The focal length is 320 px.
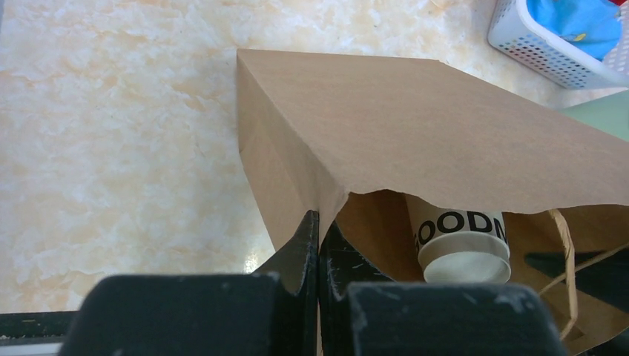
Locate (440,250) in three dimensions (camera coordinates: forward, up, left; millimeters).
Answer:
(222, -50, -84)

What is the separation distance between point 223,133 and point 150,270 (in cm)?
18.7

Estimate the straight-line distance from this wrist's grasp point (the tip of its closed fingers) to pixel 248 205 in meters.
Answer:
0.28

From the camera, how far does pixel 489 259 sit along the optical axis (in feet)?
0.69

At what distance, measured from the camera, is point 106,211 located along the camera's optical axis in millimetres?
370

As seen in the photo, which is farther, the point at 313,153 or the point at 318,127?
the point at 318,127

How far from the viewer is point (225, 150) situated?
1.338ft

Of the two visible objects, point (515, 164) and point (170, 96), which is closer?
point (515, 164)

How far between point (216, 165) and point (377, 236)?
0.23m

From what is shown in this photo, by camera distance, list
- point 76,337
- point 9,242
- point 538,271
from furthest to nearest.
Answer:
point 9,242, point 538,271, point 76,337

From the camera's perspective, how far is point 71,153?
1.199 ft

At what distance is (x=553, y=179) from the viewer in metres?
0.15

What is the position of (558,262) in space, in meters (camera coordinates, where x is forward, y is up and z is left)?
(0.212, -0.056, -0.160)

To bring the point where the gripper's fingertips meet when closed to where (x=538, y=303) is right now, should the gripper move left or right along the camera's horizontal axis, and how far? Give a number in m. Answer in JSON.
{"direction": "right", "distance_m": 0.022}

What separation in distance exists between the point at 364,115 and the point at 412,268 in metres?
0.13

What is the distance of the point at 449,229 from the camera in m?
0.23

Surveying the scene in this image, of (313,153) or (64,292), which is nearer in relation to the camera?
(313,153)

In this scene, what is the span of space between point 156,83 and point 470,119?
1.188 feet

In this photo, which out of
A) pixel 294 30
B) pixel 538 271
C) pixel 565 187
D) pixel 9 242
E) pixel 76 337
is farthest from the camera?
pixel 294 30

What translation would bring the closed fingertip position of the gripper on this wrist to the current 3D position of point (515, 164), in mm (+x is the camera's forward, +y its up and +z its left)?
(4, 26, -94)

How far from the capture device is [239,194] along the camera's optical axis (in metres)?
0.41

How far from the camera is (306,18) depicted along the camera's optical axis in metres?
0.45

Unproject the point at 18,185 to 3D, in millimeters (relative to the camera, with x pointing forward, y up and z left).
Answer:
(351, -9, 333)

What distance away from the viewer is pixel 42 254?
1.152ft

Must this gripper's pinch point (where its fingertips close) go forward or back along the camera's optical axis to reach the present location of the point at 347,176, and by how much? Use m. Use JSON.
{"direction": "back", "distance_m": 0.025}

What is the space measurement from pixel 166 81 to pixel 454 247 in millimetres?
375

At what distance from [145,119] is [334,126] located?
31.2 centimetres
